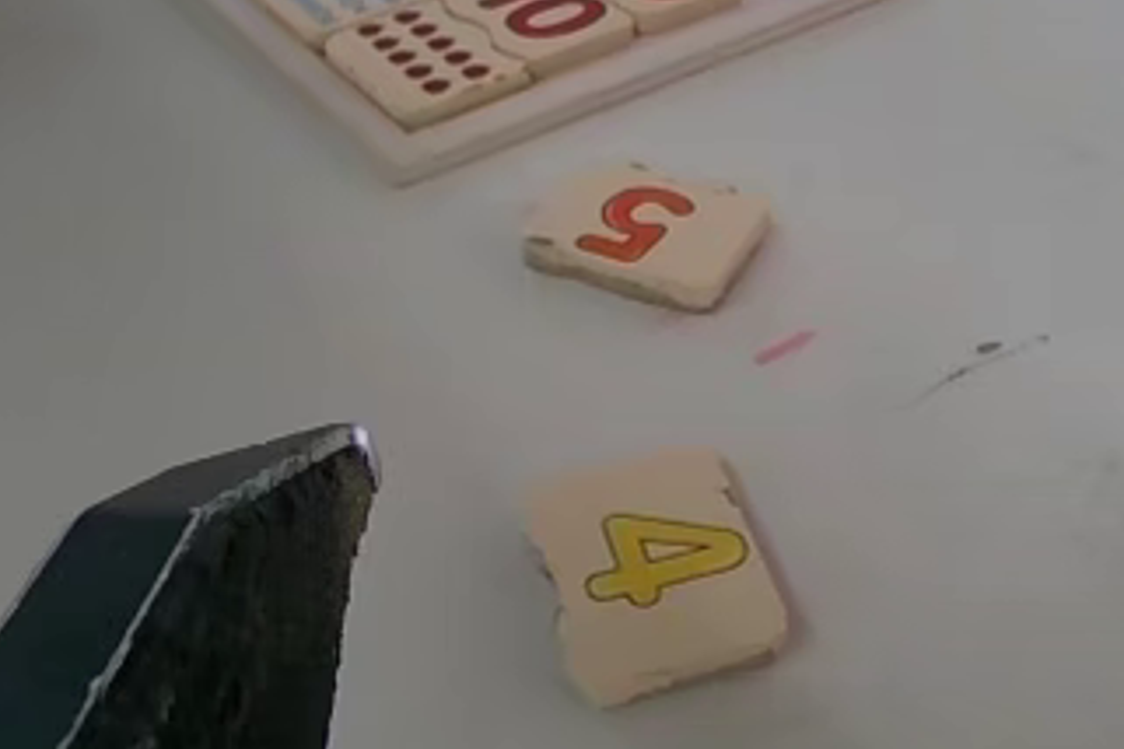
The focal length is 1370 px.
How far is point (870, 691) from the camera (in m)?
0.16
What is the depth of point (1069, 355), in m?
0.21
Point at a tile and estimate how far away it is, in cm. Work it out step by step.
Position in the image: (670, 600)
Edge pixels: (560, 599), (755, 542)
Apparent size = √((755 − 560)² + (599 − 542)²) = 203 px
True size ≈ 2.5 cm
Depth = focal length × true size / apparent size = 1370 × 2.5 / 203 = 16.9 cm
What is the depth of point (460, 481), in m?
0.19
